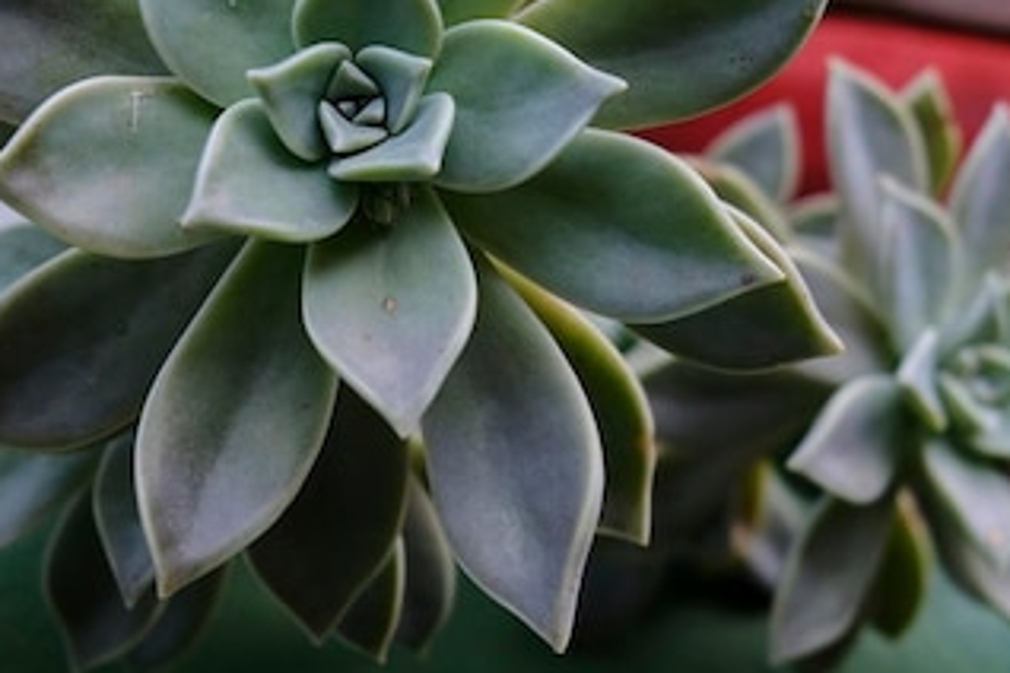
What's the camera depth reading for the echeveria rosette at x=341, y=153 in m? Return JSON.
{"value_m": 0.36}

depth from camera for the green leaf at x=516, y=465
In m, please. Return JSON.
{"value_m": 0.36}

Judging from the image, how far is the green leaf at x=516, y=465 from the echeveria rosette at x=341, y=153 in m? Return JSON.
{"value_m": 0.05}

